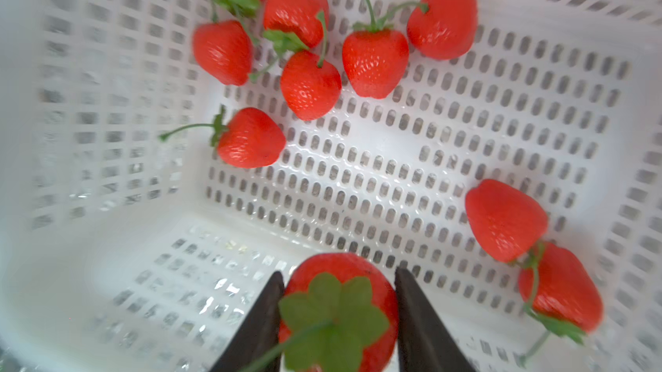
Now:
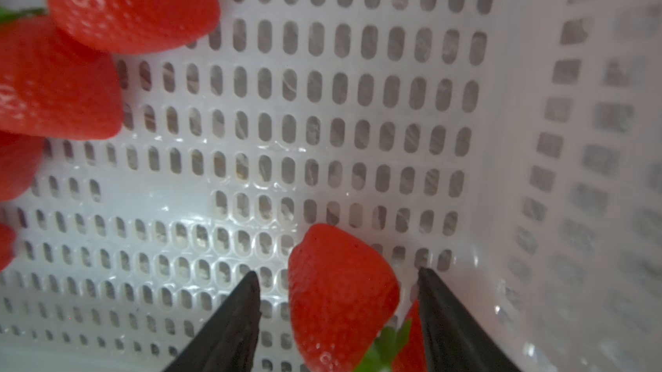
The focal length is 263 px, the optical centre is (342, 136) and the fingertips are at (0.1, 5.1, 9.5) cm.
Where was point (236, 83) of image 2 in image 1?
[459, 85]
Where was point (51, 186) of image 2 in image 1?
[318, 118]
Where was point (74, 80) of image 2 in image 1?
[396, 64]
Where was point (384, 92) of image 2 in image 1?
[548, 110]
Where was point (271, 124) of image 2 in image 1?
[472, 113]
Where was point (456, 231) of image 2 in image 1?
[573, 206]
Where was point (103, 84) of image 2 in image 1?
[400, 70]
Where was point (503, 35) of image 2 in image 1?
[631, 94]
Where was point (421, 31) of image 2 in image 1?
[580, 81]
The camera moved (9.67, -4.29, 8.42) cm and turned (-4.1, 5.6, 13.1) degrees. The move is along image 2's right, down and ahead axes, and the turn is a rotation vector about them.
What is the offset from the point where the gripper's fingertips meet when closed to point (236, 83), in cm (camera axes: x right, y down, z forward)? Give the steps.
In image 1: (459, 85)
Lens distortion: small
With the camera's turn undone = (459, 85) rotated by (4.1, -5.6, -13.1) degrees = (415, 45)
Disparity in x = 415 − 236 = 179 px
Pixels from centre = 415 − 342 = 73 px
Depth = (focal length × move right − pixels from centre × move ahead) / disparity = (263 × 9.67 − 73 × 8.42) / 179 = (2543.21 − 614.66) / 179 = 1928.55 / 179 = 10.8 cm
Right of the camera ≈ -4.3 cm
Down from the camera ≈ -2.0 cm
From the fingertips = (right, down, depth) − fingertips = (-4.3, -2.0, 10.8) − (0.1, 5.1, 9.5) = (-4.4, -7.1, 1.3) cm
If I closed now, would that point be between the fingertips? no
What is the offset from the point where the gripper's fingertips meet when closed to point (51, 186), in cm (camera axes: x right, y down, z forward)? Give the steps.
In image 1: (318, 118)
Lens distortion: small
With the camera's turn undone = (318, 118) rotated by (4.1, -5.6, -13.1) degrees = (286, 108)
Disparity in x = 286 − 51 = 235 px
Pixels from centre = 286 − 342 = -56 px
Depth = (focal length × move right − pixels from centre × move ahead) / disparity = (263 × 9.67 − (-56) × 8.42) / 235 = (2543.21 − (-471.52)) / 235 = 3014.73 / 235 = 12.8 cm
Right of the camera = (x − centre x) × depth / focal length = (51 − 342) × 12.8 / 263 = -14.2 cm
Down from the camera = (y − centre y) × depth / focal length = (186 − 136) × 12.8 / 263 = 2.4 cm
From the fingertips = (right, down, depth) − fingertips = (-14.2, 2.4, 12.8) − (0.1, 5.1, 9.5) = (-14.3, -2.7, 3.3) cm
If I closed now, would that point be between the fingertips? no
